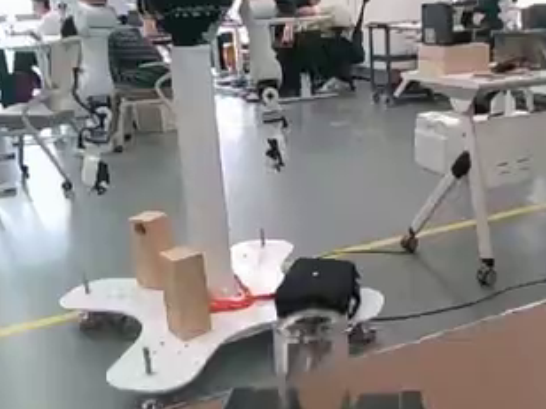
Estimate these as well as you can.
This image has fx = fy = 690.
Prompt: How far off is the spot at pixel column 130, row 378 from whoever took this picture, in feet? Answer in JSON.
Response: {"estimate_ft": 6.0}

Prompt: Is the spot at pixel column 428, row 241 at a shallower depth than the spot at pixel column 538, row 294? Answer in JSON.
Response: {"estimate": false}

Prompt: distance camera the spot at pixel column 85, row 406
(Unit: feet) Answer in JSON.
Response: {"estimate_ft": 6.4}

